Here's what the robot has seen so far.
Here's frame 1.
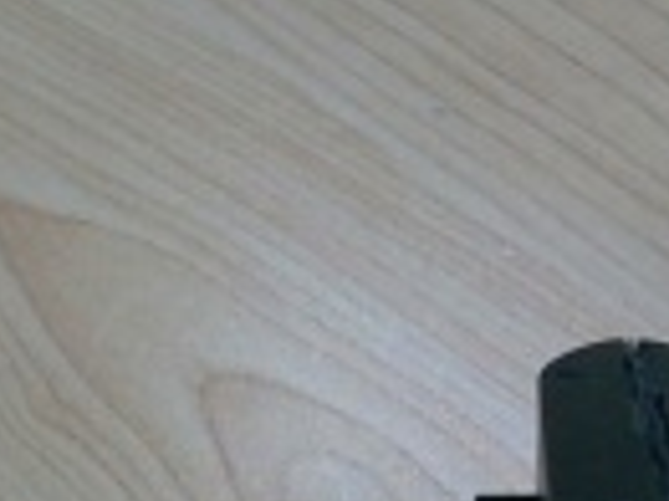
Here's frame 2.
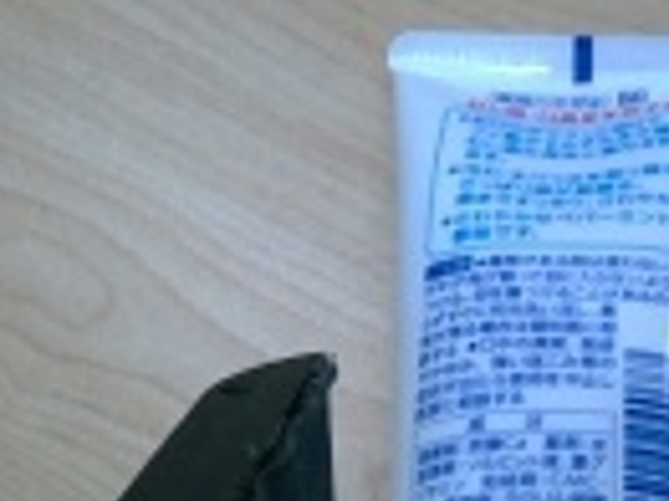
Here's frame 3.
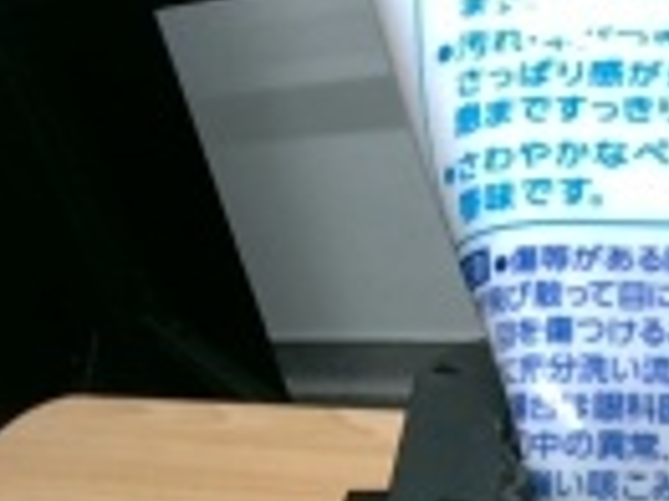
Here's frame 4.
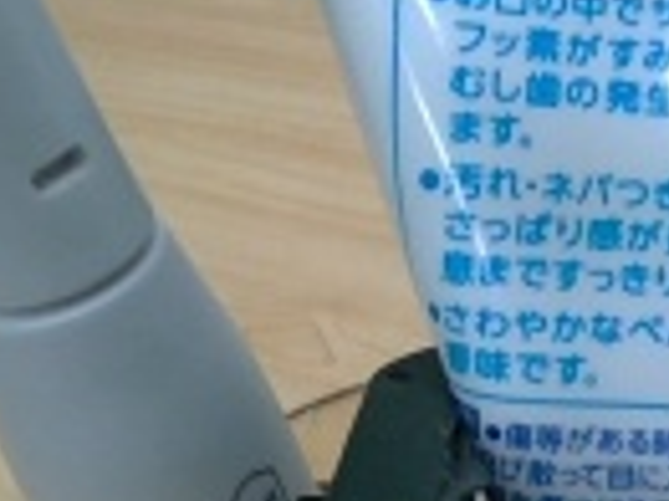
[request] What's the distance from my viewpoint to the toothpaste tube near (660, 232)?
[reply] The toothpaste tube near (660, 232) appears at a camera distance of 0.078 meters.
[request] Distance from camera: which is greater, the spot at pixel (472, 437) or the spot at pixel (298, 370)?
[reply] When the spot at pixel (472, 437) and the spot at pixel (298, 370) are compared by camera distance, the farther is the spot at pixel (298, 370).
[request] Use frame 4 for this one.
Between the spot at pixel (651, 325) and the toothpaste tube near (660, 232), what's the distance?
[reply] A straight line from the spot at pixel (651, 325) to the toothpaste tube near (660, 232) would be 0.007 meters long.
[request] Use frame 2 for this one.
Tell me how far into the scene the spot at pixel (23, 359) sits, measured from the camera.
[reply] The camera depth at the spot at pixel (23, 359) is 0.188 meters.
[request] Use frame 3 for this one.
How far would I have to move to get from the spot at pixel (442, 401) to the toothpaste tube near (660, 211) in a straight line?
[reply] The distance of the spot at pixel (442, 401) from the toothpaste tube near (660, 211) is about 0.024 meters.
